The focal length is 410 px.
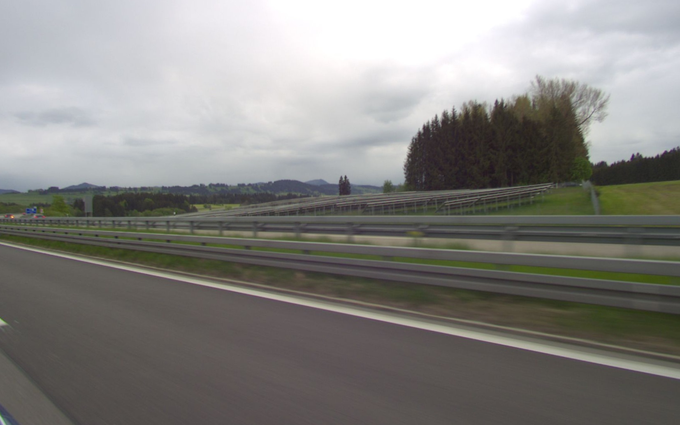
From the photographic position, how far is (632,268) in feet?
16.6

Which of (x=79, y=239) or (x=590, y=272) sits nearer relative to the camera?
(x=590, y=272)

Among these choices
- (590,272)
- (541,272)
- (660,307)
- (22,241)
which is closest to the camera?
(660,307)

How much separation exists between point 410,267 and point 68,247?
16218mm

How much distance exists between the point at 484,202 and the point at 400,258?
50.1 m

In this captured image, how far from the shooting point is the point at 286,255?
335 inches

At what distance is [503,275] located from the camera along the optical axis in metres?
5.73

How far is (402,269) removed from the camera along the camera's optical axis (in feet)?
22.5

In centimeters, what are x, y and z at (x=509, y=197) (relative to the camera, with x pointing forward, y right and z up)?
(5719, 2320, 206)

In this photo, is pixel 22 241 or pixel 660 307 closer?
pixel 660 307

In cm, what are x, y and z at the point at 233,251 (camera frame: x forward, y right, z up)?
(960, -252, -89)

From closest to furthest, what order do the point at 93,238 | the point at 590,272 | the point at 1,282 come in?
the point at 590,272 → the point at 1,282 → the point at 93,238

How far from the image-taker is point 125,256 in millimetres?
13225

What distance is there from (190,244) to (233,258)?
11.2 ft

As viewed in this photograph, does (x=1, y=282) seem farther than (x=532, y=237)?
Yes

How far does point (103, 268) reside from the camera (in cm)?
1180

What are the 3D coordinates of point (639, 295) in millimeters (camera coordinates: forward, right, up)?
(4886, 3447, -927)

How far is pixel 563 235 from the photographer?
26.4 feet

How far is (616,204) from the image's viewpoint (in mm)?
48366

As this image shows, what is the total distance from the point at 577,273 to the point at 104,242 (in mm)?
15090

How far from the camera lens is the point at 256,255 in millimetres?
9234

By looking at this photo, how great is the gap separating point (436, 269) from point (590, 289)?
200 cm

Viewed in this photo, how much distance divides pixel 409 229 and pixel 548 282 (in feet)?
15.6
